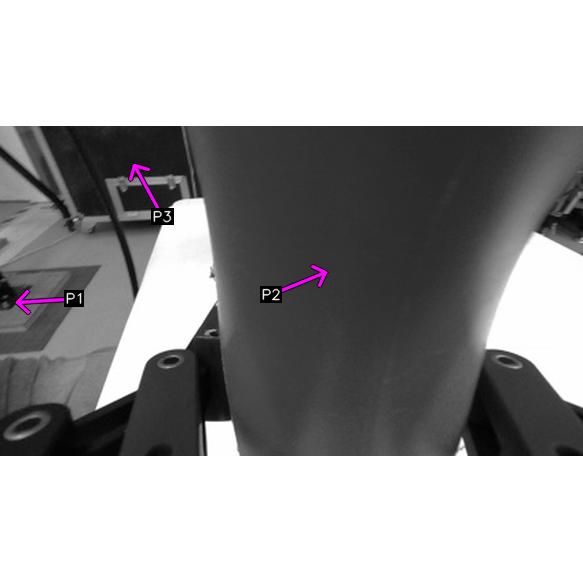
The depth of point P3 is 161.2 cm.
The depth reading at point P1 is 130.0 cm.
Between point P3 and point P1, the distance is 87.0 cm.
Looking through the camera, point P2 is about 4.3 cm away.
